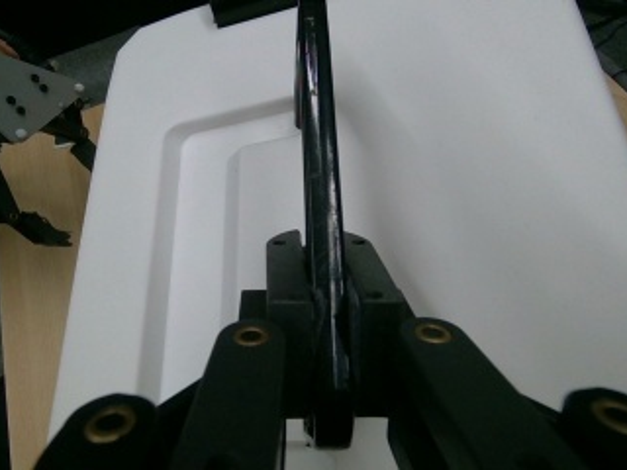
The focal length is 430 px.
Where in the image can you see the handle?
[318,147]

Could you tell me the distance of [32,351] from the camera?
1.118 feet

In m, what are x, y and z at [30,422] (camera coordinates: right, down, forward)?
(-0.223, 0.148, 0.316)

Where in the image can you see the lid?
(473, 177)

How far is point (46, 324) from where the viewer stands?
1.152 feet

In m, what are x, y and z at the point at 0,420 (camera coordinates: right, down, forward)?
(-0.315, 0.187, 0.402)

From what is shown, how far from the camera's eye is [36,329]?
349 mm

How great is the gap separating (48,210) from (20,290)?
0.084m

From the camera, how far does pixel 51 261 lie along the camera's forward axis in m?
0.378

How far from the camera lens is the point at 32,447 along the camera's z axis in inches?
12.12

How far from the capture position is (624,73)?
1296 mm

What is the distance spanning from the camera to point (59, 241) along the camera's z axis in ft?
1.040

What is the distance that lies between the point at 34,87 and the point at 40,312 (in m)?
0.201

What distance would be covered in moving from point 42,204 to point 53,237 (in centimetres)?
12.5

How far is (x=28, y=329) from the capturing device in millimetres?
350
